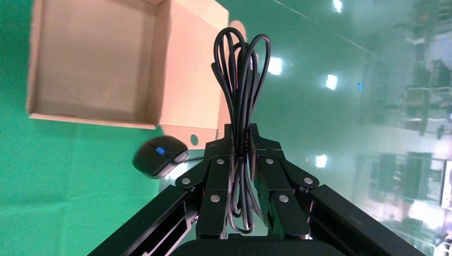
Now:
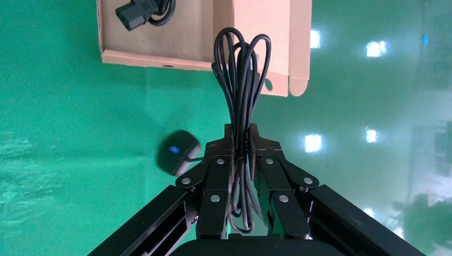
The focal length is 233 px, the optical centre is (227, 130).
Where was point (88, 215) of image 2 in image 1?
out of view
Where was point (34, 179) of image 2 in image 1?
out of view
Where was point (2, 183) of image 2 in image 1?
out of view
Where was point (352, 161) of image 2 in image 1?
hidden
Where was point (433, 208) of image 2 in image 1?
hidden
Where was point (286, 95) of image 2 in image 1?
hidden
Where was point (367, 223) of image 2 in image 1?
on the gripper
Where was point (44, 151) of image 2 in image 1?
out of view
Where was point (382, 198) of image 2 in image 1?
hidden
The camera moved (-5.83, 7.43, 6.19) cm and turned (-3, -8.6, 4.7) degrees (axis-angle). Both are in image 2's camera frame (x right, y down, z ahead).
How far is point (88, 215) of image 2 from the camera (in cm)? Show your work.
Same point in image 1: out of view, so can't triangulate
Depth ≈ 32.3 cm
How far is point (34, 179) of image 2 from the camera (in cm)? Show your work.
Same point in image 1: out of view, so can't triangulate
Depth ≈ 29.3 cm
